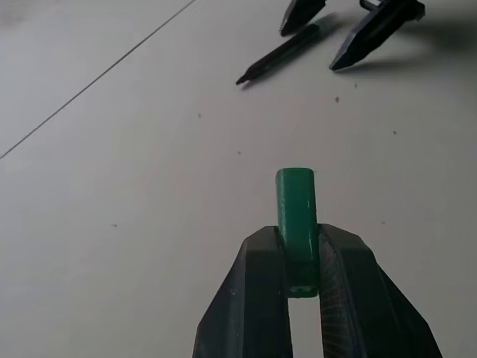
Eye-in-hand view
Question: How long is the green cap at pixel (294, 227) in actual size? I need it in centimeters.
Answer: 3.3cm end to end.

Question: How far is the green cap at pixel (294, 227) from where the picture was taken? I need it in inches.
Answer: Estimated at 3.8in.

